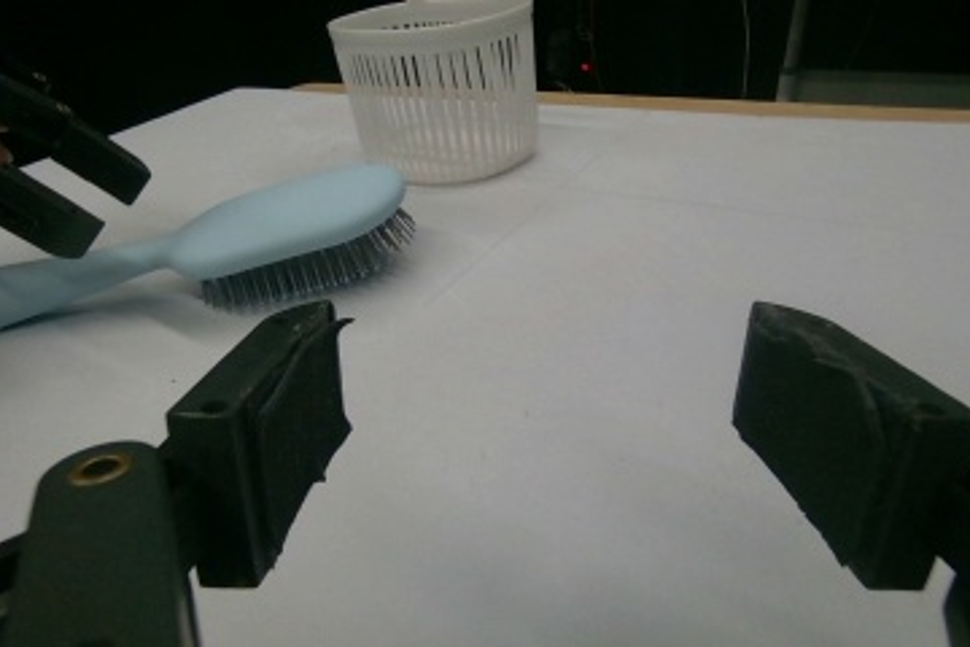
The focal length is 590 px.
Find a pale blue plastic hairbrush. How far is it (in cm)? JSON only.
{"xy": [297, 238], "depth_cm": 25.3}
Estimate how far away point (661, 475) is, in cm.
17.5
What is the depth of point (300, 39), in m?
1.415
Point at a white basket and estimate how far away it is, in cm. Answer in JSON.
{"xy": [435, 57], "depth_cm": 32.2}
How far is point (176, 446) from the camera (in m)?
0.067
